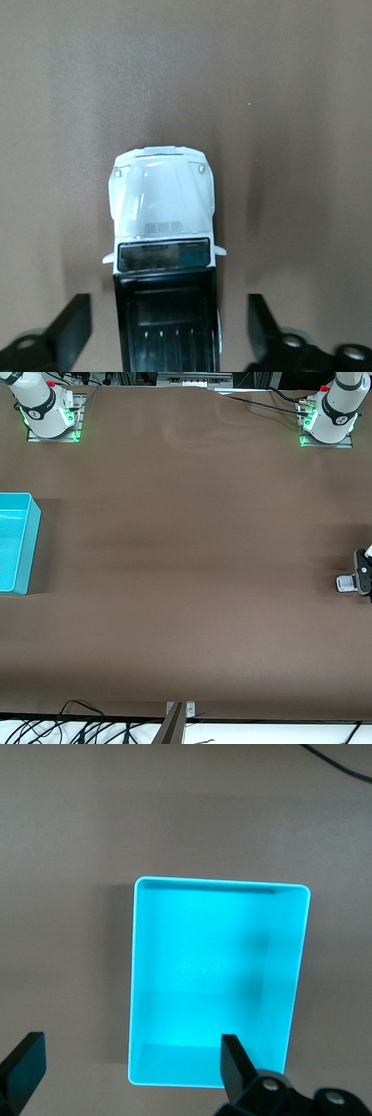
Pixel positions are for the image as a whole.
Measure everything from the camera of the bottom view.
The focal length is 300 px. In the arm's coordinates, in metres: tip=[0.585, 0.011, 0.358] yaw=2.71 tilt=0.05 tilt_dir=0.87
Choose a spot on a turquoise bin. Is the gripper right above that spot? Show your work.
Turquoise bin: at (215, 976)
Where the gripper would land: (149, 932)
Error right in the picture ≈ 0.112 m
Error up in the picture ≈ -0.078 m
Picture right, in the arm's axes = (cos(yaw), sin(yaw)) = (cos(2.71), sin(2.71)) = (-0.908, 0.418)
Picture up, in the arm's axes = (-sin(yaw), cos(yaw)) = (-0.418, -0.908)
Move = error right × picture right + error up × picture up = 0.112 × (-0.908, 0.418) + (-0.078) × (-0.418, -0.908) = (-0.069, 0.118) m
New position = tip + move = (0.585, 0.011) + (-0.069, 0.118) = (0.516, 0.129) m
Distance to move = √((-0.069)² + 0.118²) = 0.137 m
Lined up (within 0.02 m)? 0.137 ≥ 0.02, so no
